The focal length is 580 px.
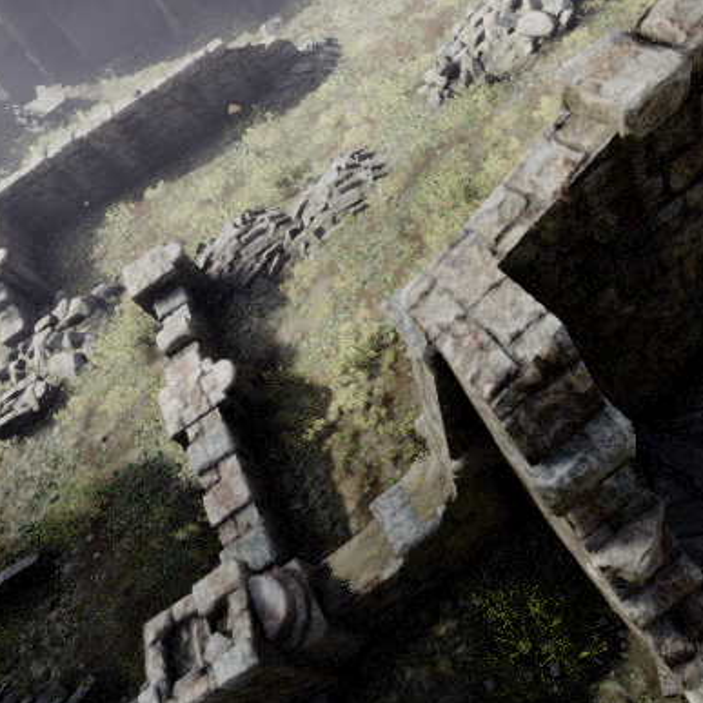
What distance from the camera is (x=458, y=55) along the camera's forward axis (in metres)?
15.2

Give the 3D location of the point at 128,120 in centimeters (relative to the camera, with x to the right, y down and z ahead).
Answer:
(-807, -849, 2148)

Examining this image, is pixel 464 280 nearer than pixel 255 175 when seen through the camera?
Yes

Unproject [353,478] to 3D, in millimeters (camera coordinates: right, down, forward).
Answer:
(80, 2196, 10374)

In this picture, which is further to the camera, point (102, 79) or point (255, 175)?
point (102, 79)

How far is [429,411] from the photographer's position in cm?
602

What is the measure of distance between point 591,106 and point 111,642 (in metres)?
11.4

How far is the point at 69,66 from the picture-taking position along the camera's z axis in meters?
37.1

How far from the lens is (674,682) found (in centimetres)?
608

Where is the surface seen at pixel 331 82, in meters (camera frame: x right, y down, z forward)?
(-0.66, -9.82, 20.69)

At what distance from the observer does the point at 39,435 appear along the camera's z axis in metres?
15.4

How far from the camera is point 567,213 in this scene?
4.39 meters

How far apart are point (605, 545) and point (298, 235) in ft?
41.0

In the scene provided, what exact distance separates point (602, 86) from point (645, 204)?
124 centimetres

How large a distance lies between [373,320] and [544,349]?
837 centimetres

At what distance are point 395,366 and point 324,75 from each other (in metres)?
15.2

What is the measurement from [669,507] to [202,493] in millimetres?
8604

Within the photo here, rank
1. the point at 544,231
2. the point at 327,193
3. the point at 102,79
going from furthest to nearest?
1. the point at 102,79
2. the point at 327,193
3. the point at 544,231

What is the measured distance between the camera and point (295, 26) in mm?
26360

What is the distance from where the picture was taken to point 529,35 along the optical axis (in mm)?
13910

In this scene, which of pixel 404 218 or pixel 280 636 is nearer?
pixel 280 636

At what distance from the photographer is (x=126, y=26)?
32.9m

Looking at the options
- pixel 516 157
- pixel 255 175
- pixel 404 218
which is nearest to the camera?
pixel 516 157
